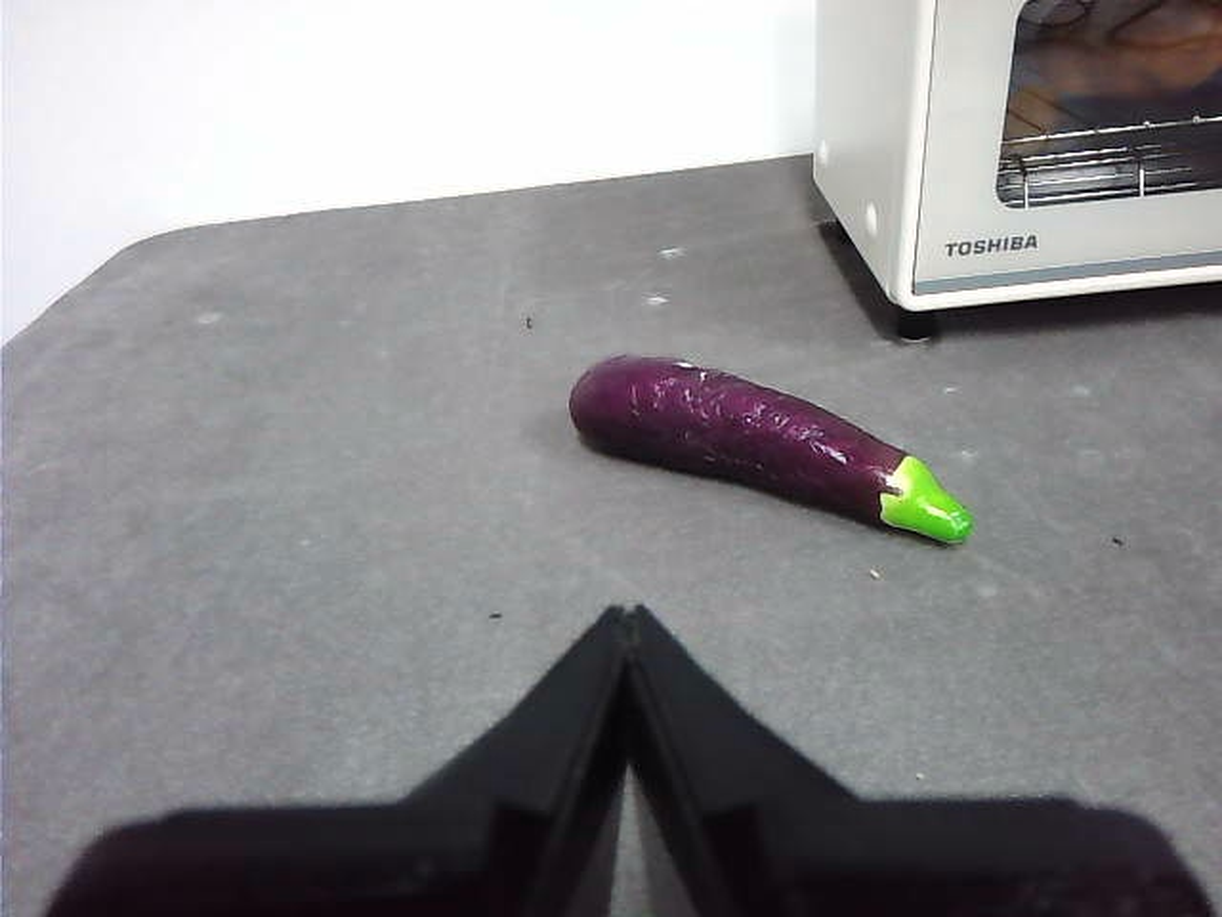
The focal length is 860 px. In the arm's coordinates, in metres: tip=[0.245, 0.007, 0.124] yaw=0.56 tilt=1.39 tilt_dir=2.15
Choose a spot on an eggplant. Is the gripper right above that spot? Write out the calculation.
Eggplant: at (762, 444)
Where the gripper would land: below the image
Offset right in the image ~ 0.044 m
Offset up in the image ~ 0.197 m
Image right, in the arm's axes = (cos(yaw), sin(yaw)) = (cos(0.56), sin(0.56)) = (0.847, 0.531)
Image up, in the arm's axes = (-sin(yaw), cos(yaw)) = (-0.531, 0.847)
Move = offset right * image right + offset up * image up = 0.044 * (0.847, 0.531) + 0.197 * (-0.531, 0.847) = (-0.067, 0.190) m
Target = tip + move = (0.245, 0.007) + (-0.067, 0.190) = (0.178, 0.197) m
Length of the move = sqrt((-0.067)**2 + 0.190**2) = 0.201 m
Lined up (within 0.02 m)? 0.201 >= 0.02, so no
